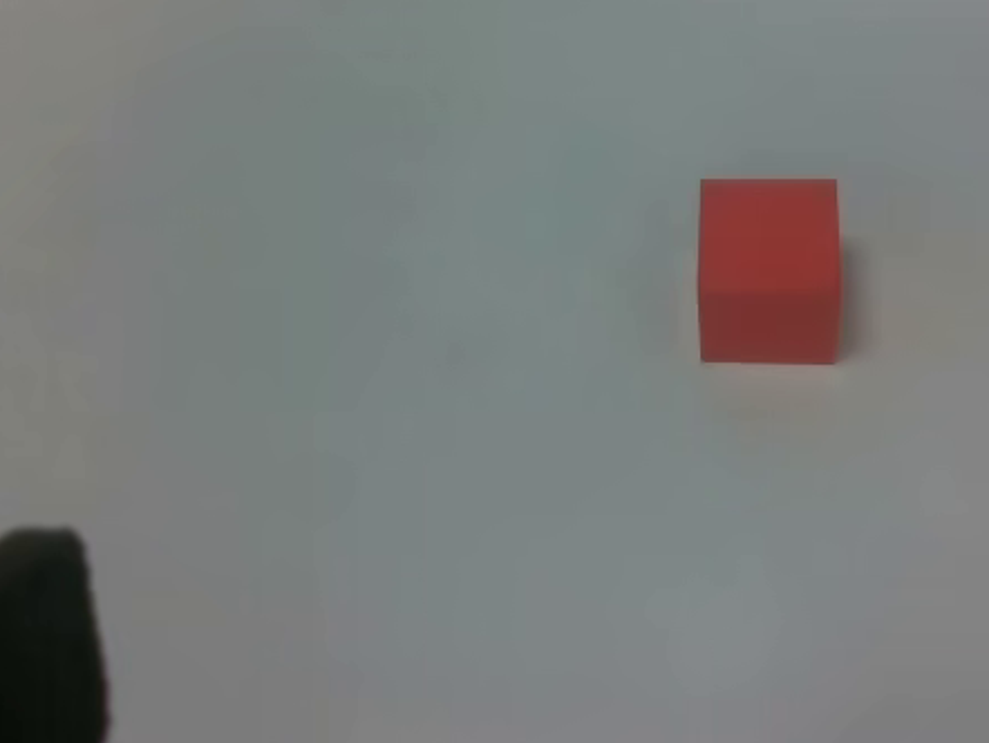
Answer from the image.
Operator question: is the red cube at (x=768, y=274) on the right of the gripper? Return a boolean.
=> true
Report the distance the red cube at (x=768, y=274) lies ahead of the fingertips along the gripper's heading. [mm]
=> 248 mm from the fingertips.
